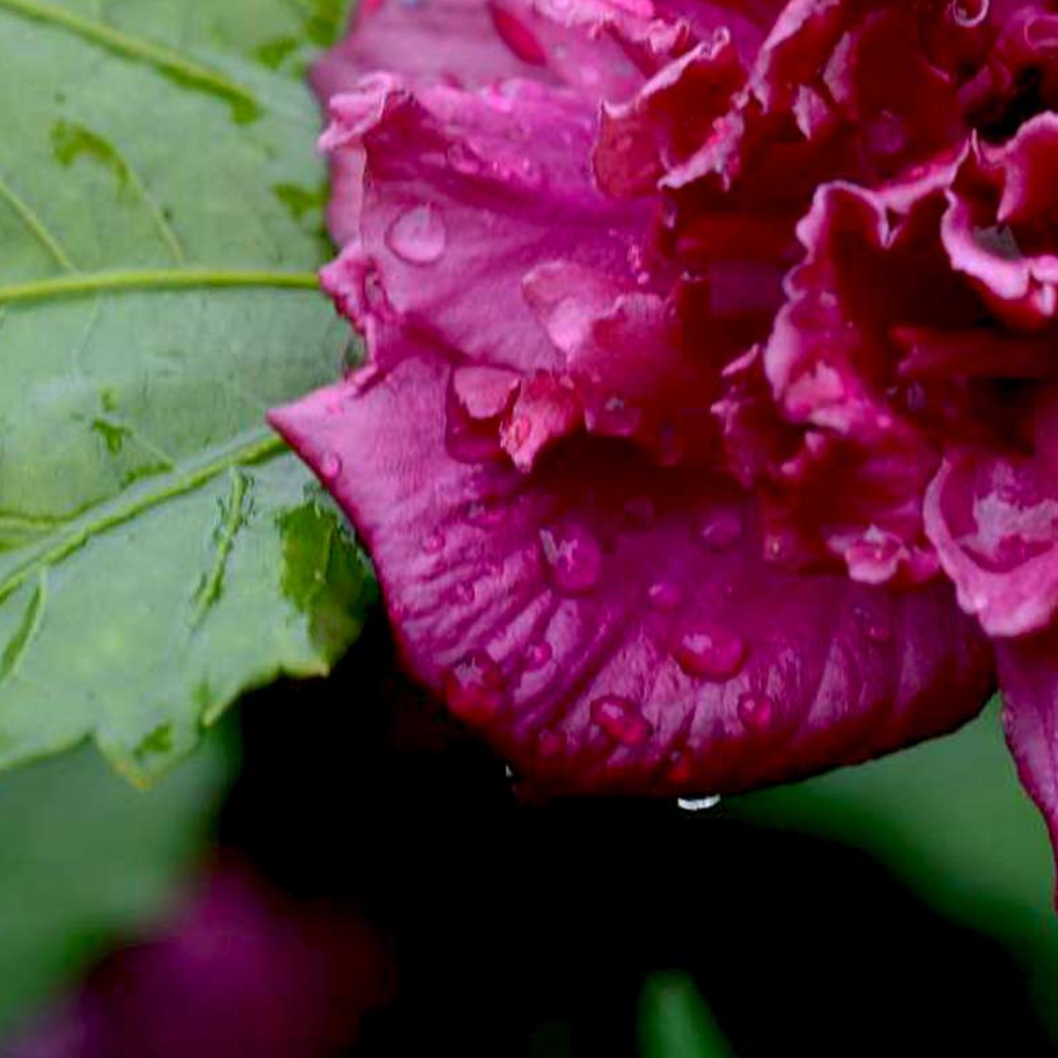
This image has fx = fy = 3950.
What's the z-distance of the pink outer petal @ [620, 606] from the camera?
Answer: 7.0 in
